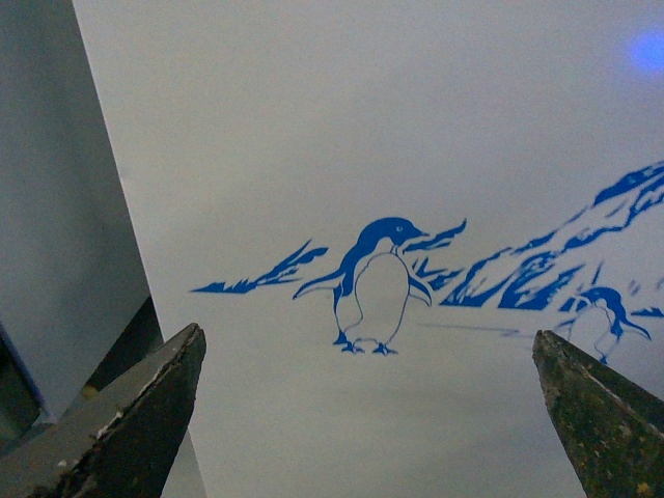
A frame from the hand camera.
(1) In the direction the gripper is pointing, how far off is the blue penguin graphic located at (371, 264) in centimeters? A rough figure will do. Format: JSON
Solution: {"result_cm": 16}
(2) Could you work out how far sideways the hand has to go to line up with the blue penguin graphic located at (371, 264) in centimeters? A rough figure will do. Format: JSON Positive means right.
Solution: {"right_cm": 2}
